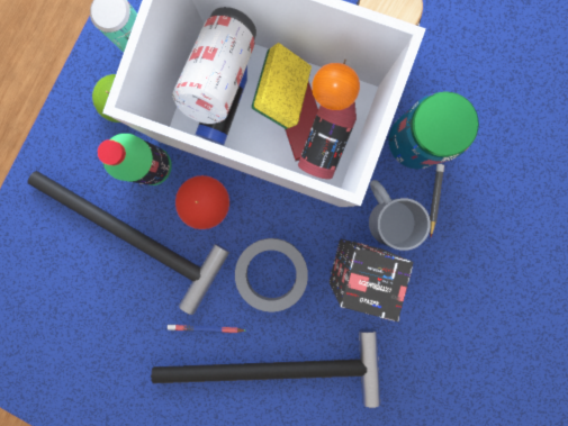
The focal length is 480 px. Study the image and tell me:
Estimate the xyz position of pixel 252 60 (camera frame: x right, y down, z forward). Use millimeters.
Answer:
(-49, -235, 740)

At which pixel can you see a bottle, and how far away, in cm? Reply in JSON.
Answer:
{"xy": [327, 141], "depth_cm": 64.8}

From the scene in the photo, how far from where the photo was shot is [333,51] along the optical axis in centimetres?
65.2

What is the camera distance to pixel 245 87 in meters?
0.741

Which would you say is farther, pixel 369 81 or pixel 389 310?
pixel 369 81

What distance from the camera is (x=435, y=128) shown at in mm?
597

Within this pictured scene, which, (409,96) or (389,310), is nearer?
(389,310)

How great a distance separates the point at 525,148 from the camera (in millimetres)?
736

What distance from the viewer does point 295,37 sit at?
65.2 centimetres

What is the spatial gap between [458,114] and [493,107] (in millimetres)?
177

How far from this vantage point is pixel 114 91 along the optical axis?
526 millimetres

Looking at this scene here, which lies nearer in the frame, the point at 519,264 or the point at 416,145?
the point at 416,145

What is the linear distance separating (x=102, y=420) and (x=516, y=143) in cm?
76.7

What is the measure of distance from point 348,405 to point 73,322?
44.7 centimetres

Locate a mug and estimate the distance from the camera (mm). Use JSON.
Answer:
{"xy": [397, 220], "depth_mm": 736}

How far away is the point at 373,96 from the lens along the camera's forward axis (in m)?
0.737

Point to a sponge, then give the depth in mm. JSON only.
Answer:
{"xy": [281, 87], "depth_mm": 646}

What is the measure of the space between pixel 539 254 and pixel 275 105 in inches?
17.92

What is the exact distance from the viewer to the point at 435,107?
0.597 meters

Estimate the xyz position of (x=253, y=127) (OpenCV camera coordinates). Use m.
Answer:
(-0.047, -0.131, 0.741)
